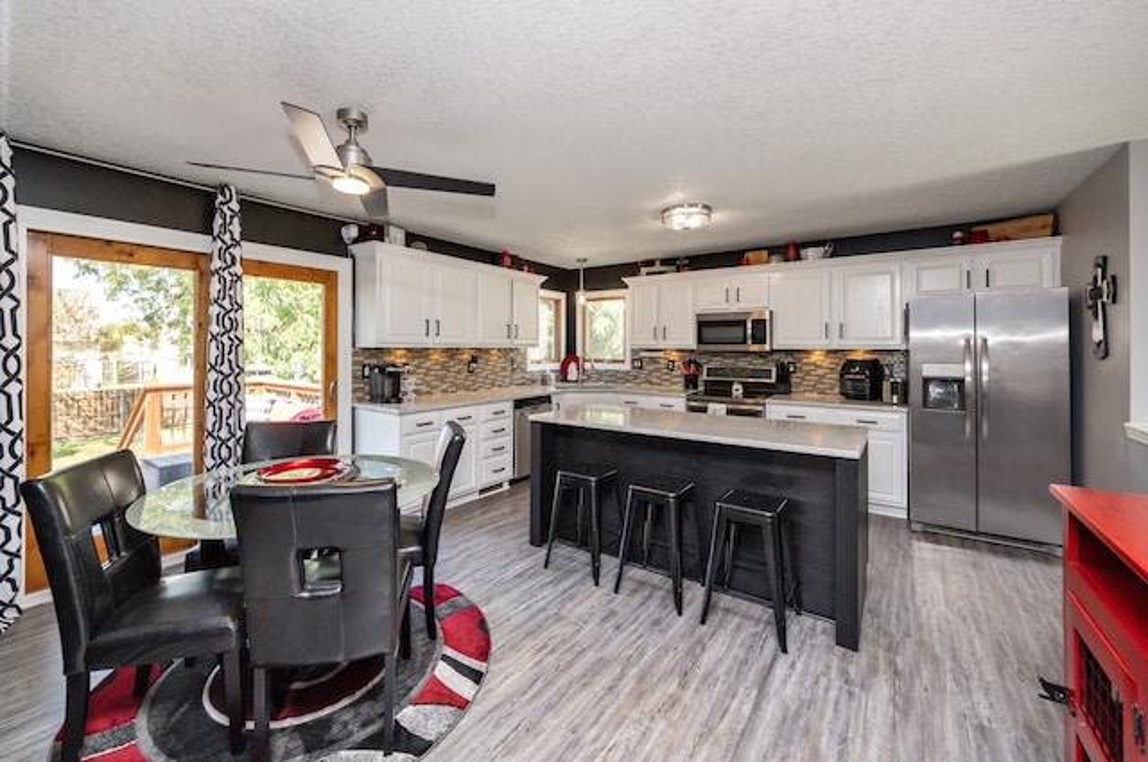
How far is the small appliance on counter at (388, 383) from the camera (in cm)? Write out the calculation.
Edges: (386, 363), (386, 403)
Real span ≈ 34.8 cm
Span in the image = 403 - 363 = 40 px
Focal length ≈ 510 px
Depth = focal length · real span / span in the image = 510 · 34.8 / 40 = 443.7 cm
